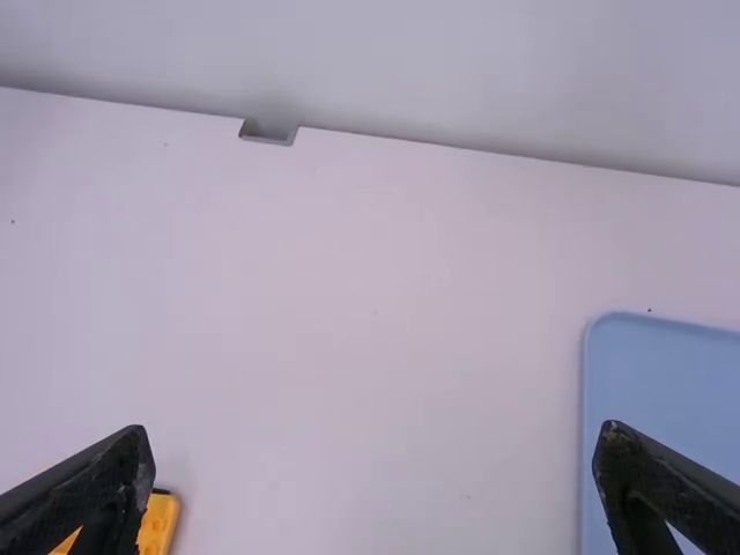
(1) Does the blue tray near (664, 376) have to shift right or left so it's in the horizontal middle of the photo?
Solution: left
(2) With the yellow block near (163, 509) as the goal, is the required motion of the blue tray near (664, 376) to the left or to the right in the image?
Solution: left
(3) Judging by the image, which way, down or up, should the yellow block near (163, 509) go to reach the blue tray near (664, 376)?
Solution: up
